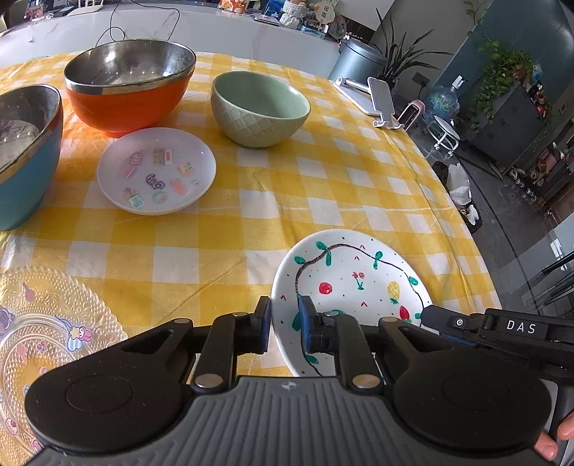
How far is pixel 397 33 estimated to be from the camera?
1.267 m

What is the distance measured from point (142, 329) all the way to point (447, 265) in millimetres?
284

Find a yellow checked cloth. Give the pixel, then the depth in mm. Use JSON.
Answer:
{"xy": [323, 172], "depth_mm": 266}

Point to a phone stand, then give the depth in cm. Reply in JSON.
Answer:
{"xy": [373, 98], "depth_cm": 37.6}

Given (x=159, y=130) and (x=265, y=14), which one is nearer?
(x=159, y=130)

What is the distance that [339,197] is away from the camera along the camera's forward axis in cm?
25.1

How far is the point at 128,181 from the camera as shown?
0.173m

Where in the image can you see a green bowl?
[259, 107]

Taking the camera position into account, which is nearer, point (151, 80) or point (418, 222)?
point (151, 80)

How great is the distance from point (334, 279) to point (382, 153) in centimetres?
23.4

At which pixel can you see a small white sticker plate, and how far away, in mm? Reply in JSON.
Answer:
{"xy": [155, 170], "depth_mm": 187}

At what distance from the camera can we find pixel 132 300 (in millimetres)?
136

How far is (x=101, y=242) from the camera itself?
0.476 ft

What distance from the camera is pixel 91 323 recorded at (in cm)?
11.5

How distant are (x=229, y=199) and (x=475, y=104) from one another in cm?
257.4

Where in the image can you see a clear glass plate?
(47, 333)

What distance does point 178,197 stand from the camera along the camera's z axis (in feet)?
0.600

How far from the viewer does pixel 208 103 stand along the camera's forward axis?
10.46 inches

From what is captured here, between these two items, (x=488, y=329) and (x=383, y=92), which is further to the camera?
(x=383, y=92)

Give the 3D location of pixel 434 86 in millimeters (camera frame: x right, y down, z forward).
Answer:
(1211, -1258, 1696)

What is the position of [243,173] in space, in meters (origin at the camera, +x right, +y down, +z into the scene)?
(-0.037, -0.056, 0.224)

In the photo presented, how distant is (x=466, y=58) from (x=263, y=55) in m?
1.661

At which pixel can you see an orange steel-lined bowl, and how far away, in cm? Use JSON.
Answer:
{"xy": [129, 84], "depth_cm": 14.1}
